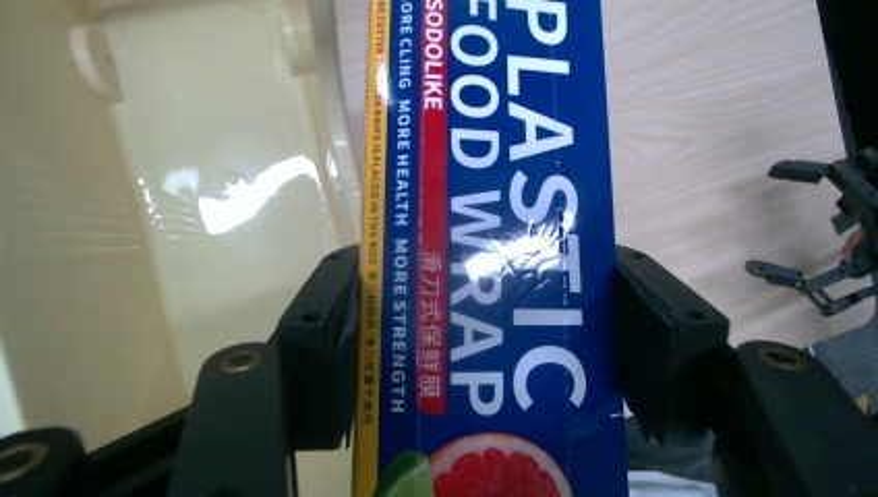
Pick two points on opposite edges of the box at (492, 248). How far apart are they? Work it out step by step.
Real span ≈ 5.2 cm
Endpoints: (361, 248), (613, 248)
Span in the image = 613 − 361 = 252 px
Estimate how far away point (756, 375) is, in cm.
6.3
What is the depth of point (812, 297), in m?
0.373
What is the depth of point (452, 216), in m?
0.091
